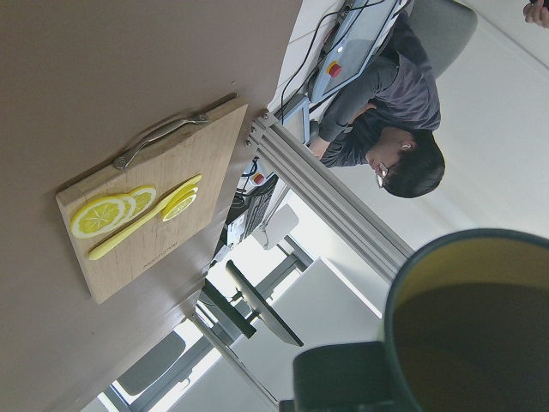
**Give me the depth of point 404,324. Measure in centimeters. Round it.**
16 centimeters

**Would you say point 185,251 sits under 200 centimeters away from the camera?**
yes

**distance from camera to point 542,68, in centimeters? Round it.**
201 centimeters

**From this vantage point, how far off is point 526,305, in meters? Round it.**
0.14 meters

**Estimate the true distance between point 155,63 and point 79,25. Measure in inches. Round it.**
3 inches

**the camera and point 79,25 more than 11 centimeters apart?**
yes

